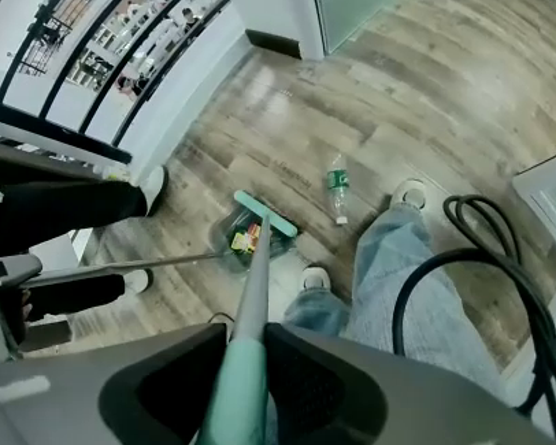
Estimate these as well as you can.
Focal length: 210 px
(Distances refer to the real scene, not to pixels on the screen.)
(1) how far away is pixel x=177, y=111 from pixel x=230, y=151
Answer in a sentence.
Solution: Pixel x=177, y=111 lies at a distance from pixel x=230, y=151 of about 0.359 m.
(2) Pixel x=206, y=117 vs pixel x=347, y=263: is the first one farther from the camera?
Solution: yes
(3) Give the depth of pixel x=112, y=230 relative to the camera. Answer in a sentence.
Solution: From where the picture was taken, pixel x=112, y=230 is about 1.070 m away.
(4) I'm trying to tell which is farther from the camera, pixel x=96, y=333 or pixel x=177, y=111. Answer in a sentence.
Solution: Of pixel x=96, y=333 and pixel x=177, y=111, the more distant from the viewpoint is pixel x=96, y=333.
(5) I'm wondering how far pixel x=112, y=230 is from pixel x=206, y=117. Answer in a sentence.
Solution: The 3D distance between pixel x=206, y=117 and pixel x=112, y=230 comes to 0.909 m.
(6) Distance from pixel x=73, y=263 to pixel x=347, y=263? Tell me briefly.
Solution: Straight-line distance, pixel x=347, y=263 to pixel x=73, y=263: 2.807 m.
